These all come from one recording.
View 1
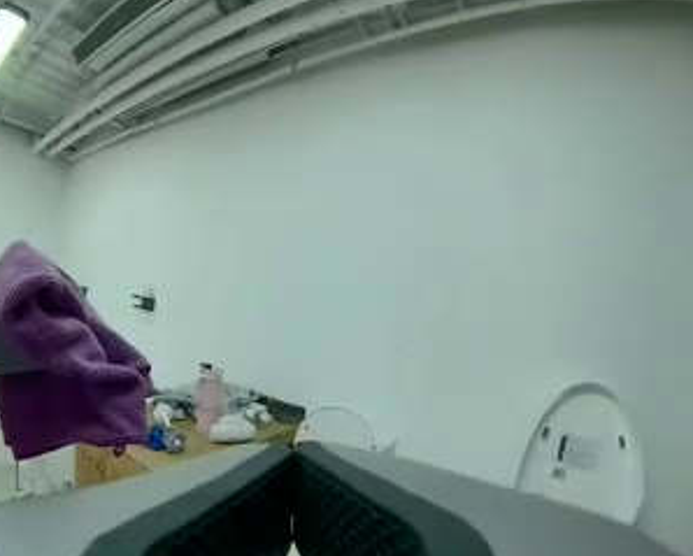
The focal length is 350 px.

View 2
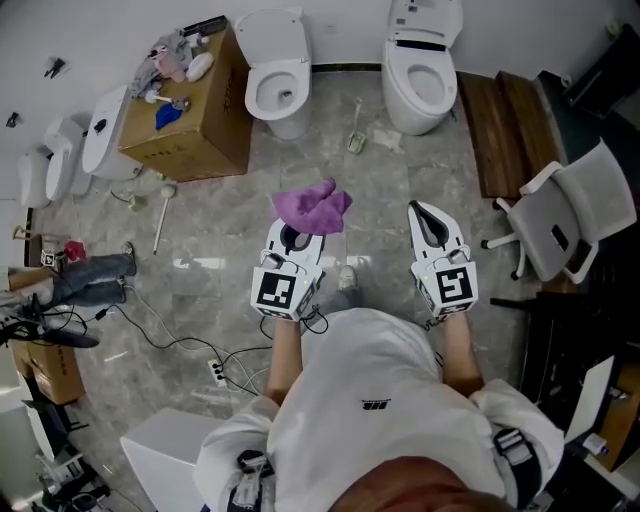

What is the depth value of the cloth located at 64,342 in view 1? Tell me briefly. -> It's about 14 centimetres away.
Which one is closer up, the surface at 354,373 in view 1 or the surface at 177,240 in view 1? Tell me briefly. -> The surface at 354,373 in view 1 is nearer the lens.
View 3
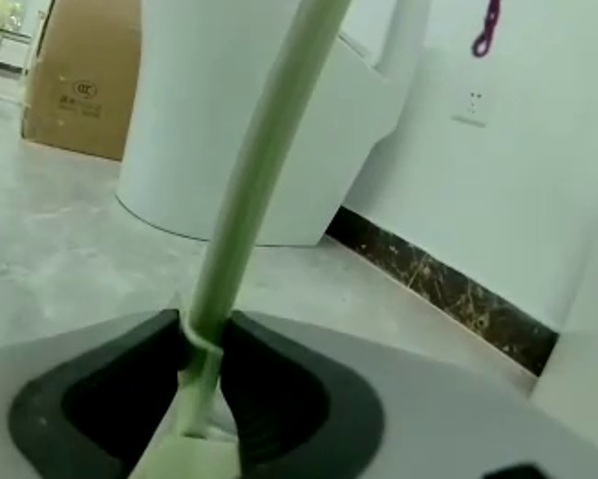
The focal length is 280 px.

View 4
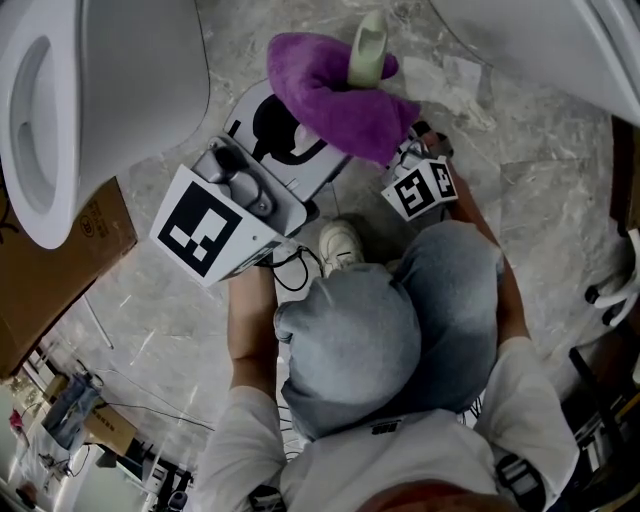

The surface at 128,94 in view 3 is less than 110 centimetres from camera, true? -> yes
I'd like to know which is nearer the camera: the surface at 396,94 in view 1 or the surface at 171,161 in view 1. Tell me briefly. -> The surface at 396,94 in view 1, by the look of it.
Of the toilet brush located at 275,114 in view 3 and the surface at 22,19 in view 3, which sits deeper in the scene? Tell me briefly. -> The surface at 22,19 in view 3 is the farther one.
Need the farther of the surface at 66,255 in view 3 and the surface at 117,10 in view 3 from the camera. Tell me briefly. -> Looks like the surface at 117,10 in view 3.
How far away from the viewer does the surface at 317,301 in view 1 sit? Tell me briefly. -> Roughly 166 centimetres from the viewpoint.
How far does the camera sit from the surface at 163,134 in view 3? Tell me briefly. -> The depth is 36 centimetres.
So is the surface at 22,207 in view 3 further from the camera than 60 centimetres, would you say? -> no
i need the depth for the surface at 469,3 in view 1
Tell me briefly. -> Maybe 139 centimetres.
